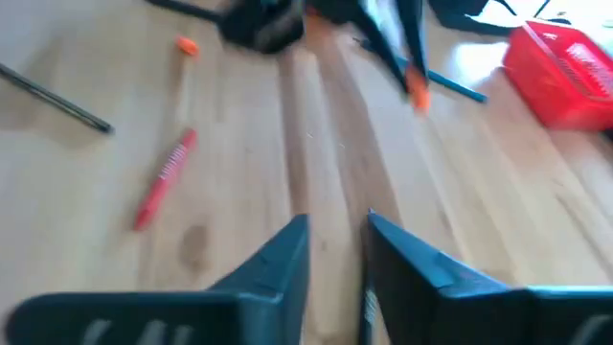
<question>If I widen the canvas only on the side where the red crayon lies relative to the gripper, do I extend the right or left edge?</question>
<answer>Left.</answer>
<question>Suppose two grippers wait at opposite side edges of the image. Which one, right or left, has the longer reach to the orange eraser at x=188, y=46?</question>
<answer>Right.</answer>
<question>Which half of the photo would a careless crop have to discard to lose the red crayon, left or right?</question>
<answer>Left.</answer>
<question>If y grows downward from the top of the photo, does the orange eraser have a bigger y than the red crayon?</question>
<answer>No.</answer>
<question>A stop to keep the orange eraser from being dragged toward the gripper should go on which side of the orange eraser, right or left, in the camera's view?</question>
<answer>Right.</answer>
